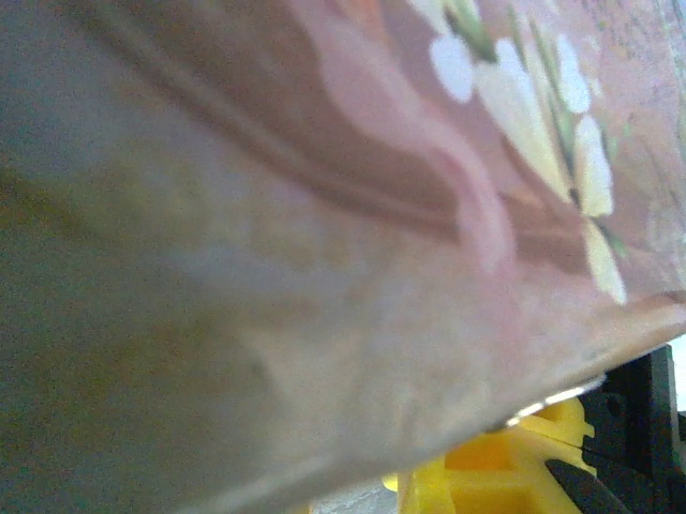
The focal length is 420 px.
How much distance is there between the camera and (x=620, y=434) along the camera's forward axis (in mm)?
124

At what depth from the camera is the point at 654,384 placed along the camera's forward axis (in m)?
0.132

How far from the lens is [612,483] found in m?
0.114

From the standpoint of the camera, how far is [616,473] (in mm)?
115

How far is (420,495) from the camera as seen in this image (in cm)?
5.7

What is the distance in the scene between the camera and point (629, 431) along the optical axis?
0.125 m

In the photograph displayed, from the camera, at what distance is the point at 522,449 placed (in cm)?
6.5

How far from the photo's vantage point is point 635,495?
0.372ft

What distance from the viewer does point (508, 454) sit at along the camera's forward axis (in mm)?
63

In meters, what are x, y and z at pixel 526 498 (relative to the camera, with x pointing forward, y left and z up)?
(0.054, -0.023, -0.031)
